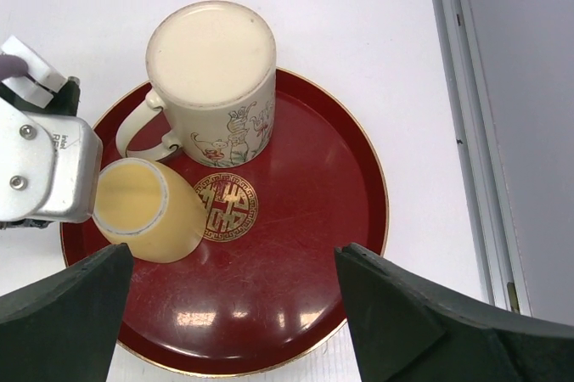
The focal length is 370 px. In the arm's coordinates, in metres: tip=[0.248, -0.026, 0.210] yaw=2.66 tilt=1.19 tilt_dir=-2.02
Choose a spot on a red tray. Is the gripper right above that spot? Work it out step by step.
Red tray: at (233, 309)
Where the gripper would land: (253, 291)
Gap right in the image ≈ -0.018 m
Gap up in the image ≈ -0.016 m
Image right, in the arm's axes = (cos(yaw), sin(yaw)) = (cos(2.66), sin(2.66)) = (-0.886, 0.463)
Image up, in the arm's axes = (-sin(yaw), cos(yaw)) = (-0.463, -0.886)
Move = gap right × image right + gap up × image up = -0.018 × (-0.886, 0.463) + (-0.016) × (-0.463, -0.886) = (0.023, 0.006) m
Goal = tip + move = (0.248, -0.026) + (0.023, 0.006) = (0.271, -0.020) m
Distance to move = √(0.023² + 0.006²) = 0.024 m
Lined up (within 0.02 m)? 0.024 ≥ 0.02, so no
